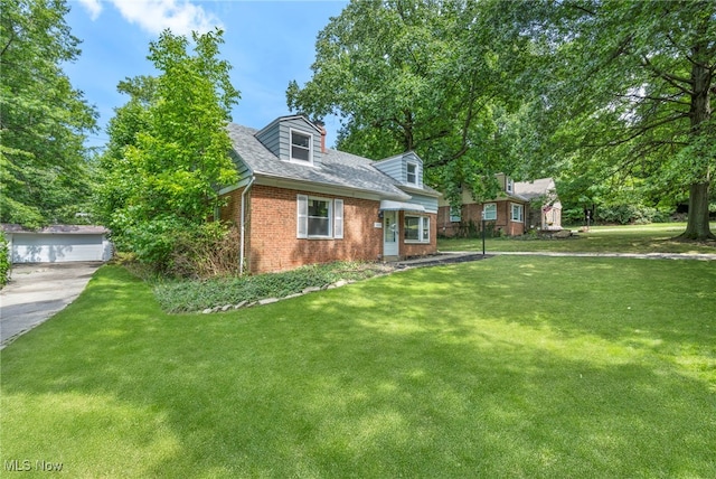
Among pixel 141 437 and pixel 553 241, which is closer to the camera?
pixel 141 437

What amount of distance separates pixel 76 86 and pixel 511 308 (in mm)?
29171

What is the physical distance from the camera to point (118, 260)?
18.5 m

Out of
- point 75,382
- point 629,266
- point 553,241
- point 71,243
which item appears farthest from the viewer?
point 71,243

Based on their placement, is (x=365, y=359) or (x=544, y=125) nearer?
(x=365, y=359)

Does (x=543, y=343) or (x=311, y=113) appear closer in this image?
(x=543, y=343)

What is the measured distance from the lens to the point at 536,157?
1280cm

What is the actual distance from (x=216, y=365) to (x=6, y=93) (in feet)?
66.3

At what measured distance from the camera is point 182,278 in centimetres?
948

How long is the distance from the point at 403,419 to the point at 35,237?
98.8ft

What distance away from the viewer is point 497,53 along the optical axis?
452 inches

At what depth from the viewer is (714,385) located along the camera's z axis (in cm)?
314

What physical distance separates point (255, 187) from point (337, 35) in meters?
20.4

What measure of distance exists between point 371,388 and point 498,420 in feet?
4.08

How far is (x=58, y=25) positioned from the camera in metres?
18.5

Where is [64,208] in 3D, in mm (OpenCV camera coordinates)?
(-19122, -2003, 20406)

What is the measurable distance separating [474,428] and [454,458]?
1.39 feet

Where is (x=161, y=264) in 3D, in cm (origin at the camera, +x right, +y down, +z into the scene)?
(-674, 86, 1076)

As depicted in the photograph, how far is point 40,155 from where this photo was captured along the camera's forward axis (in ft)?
58.7

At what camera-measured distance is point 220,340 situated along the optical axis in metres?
4.92

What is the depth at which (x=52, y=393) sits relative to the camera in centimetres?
347

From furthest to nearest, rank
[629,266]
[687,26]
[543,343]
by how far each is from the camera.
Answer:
[629,266]
[687,26]
[543,343]

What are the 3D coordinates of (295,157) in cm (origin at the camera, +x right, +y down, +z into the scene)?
(-226, -299, 1141)
